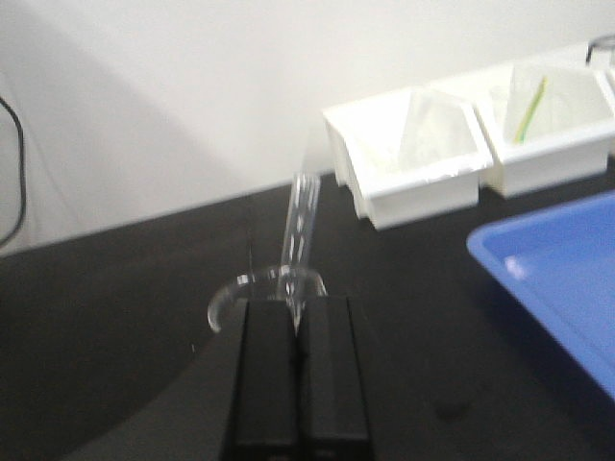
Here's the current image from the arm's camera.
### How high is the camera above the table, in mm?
267 millimeters

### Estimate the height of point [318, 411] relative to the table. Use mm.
208 millimeters

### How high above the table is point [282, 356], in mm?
208 millimeters

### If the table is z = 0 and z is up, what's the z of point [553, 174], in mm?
17 millimeters

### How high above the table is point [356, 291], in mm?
0 millimeters

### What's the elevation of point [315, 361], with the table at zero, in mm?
208 millimeters

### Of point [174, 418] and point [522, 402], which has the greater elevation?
point [174, 418]

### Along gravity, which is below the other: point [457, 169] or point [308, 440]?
point [457, 169]

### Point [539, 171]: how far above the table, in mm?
26 millimeters

